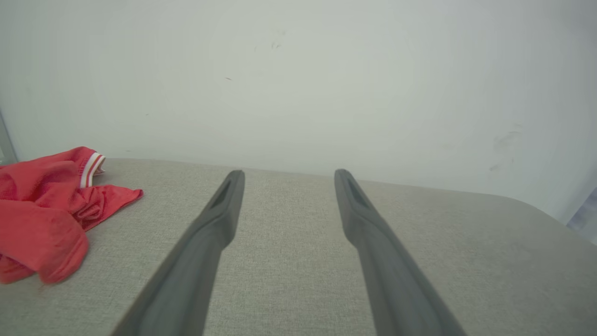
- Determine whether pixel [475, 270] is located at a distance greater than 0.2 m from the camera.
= Yes.
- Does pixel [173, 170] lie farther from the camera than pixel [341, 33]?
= No.
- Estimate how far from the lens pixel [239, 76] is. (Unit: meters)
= 0.560
